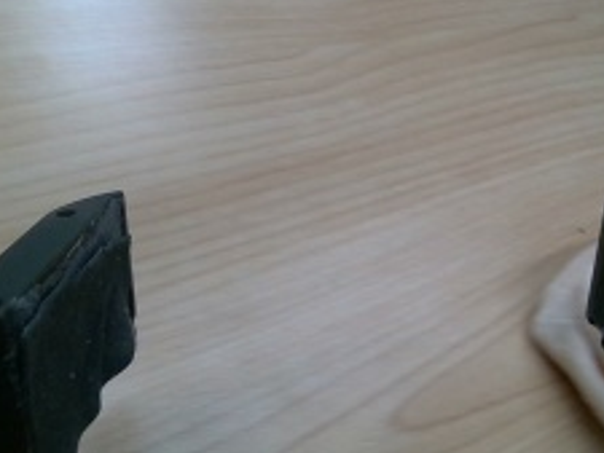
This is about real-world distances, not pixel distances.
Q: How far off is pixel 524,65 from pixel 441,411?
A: Approximately 16.7 cm.
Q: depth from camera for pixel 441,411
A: About 13.9 cm.
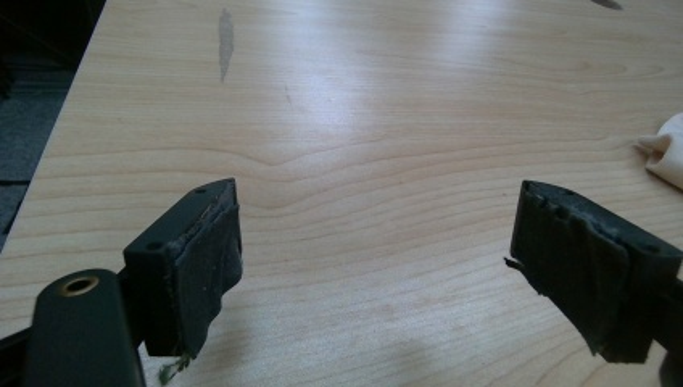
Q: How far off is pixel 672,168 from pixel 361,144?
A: Approximately 17.8 cm.
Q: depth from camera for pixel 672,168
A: About 19.6 cm.
